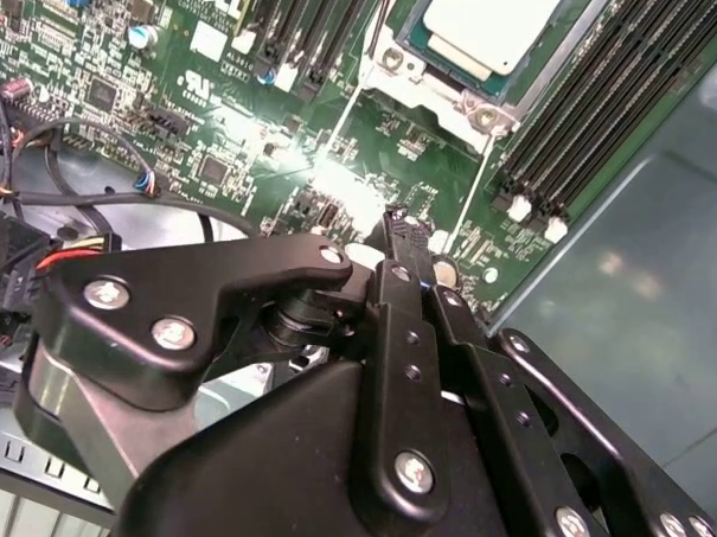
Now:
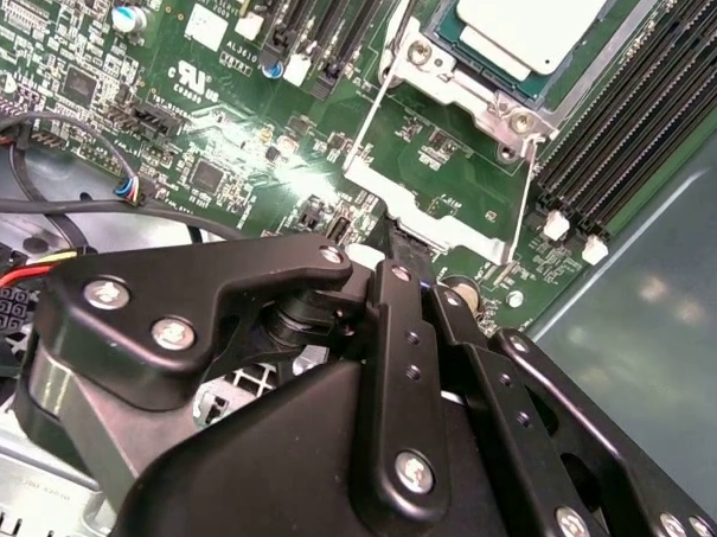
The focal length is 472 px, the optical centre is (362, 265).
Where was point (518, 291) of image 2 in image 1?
[493, 267]
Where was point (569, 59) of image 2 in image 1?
[527, 60]
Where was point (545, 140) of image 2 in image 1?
[508, 132]
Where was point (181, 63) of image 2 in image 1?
[188, 72]
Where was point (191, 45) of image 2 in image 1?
[196, 57]
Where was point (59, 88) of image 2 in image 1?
[85, 96]
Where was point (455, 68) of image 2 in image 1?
[425, 71]
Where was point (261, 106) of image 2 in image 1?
[258, 108]
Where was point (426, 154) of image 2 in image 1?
[404, 147]
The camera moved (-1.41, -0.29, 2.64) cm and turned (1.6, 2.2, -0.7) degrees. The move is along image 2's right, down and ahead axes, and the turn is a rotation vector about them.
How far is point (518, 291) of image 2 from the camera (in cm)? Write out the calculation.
Match in image 1: (493, 267)
Lens distortion: small
With the camera's turn undone = (493, 267) rotated by (-1.6, -2.2, 0.7) degrees = (474, 282)
Parallax in x = 474 - 518 = -44 px
Pixels from centre = 474 - 362 = 112 px
Depth = (focal length * move right - pixels from centre * move ahead) / parallax = (472 * (-1.41) - 112 * 2.64) / (-44) = (-665.52 - 295.68) / (-44) = -961.2 / (-44) = 21.8 cm
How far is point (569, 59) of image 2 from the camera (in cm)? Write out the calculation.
Match in image 1: (527, 60)
Lens distortion: small
With the camera's turn undone = (527, 60) rotated by (-1.6, -2.2, 0.7) degrees = (508, 80)
Parallax in x = 508 - 569 = -61 px
Pixels from centre = 508 - 362 = 146 px
Depth = (focal length * move right - pixels from centre * move ahead) / parallax = (472 * (-1.41) - 146 * 2.64) / (-61) = (-665.52 - 385.44) / (-61) = -1050.96 / (-61) = 17.2 cm
